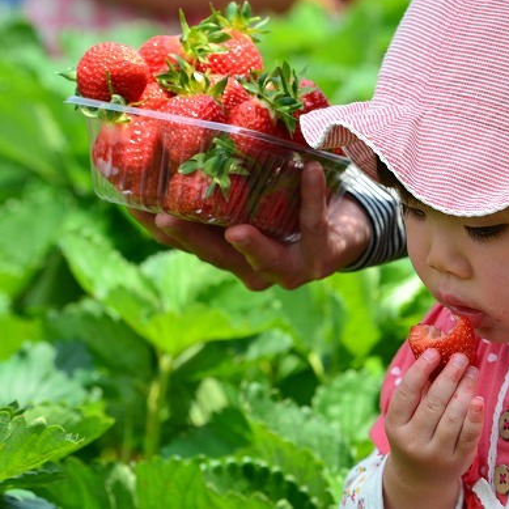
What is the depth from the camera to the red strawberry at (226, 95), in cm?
238.6
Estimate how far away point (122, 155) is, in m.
2.379
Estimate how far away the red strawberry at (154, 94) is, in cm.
238.6
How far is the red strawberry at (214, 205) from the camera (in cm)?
237.9
